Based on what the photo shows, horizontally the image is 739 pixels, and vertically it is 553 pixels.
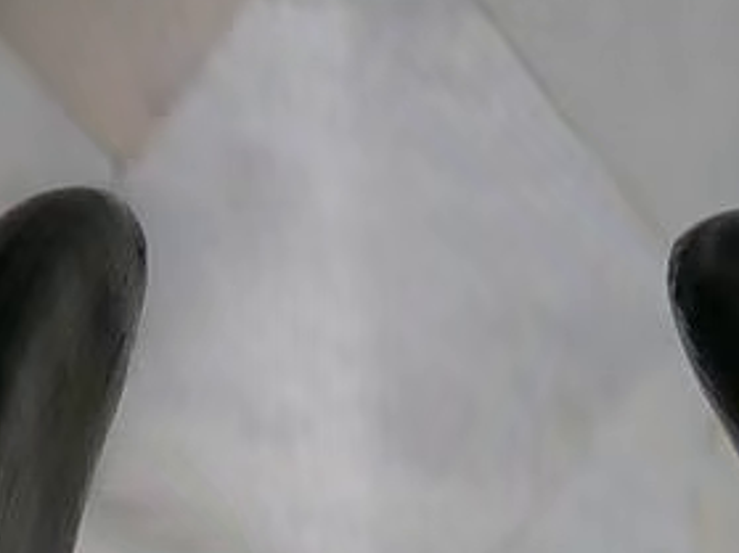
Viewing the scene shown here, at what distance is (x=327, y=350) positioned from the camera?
0.622m

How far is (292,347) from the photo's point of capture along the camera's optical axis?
2.033ft

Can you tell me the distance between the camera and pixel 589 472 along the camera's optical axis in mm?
650

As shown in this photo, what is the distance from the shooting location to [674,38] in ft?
2.017

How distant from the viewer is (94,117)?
0.588 m

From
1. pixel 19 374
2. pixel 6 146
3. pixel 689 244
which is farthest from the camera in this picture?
pixel 6 146

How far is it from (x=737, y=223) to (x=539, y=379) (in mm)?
540

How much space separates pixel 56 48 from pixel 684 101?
35.1cm

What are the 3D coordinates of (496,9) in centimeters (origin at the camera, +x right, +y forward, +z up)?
(6.9, 60.1, 14.8)

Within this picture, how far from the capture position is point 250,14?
58.7 cm

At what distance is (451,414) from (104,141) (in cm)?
25.3

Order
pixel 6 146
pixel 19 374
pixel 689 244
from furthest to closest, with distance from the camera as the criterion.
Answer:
1. pixel 6 146
2. pixel 689 244
3. pixel 19 374

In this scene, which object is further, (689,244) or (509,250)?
(509,250)

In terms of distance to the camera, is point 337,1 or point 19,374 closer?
point 19,374

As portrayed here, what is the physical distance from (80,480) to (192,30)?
0.530 meters

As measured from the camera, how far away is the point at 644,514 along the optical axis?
2.158ft

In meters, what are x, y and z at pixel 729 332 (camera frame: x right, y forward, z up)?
(0.031, 0.098, -0.005)

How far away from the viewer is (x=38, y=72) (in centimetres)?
58.1

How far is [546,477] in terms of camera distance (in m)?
0.648

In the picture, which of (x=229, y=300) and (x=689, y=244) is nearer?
(x=689, y=244)

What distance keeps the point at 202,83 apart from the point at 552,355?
0.253m

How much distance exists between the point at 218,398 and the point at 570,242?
21.9 cm

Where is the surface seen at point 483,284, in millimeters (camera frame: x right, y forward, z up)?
(63, 625, -4)
